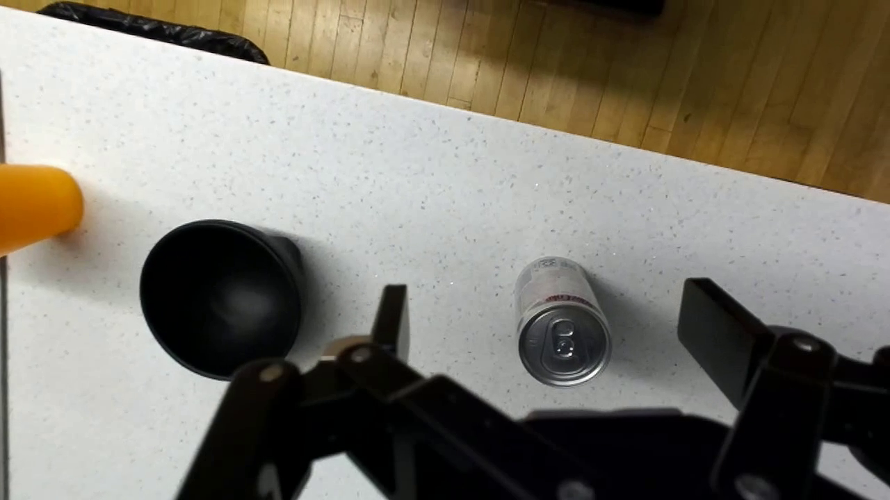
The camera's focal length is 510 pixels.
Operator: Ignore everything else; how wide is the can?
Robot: ~2.0 inches.
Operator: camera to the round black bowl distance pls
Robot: ~16.1 inches.
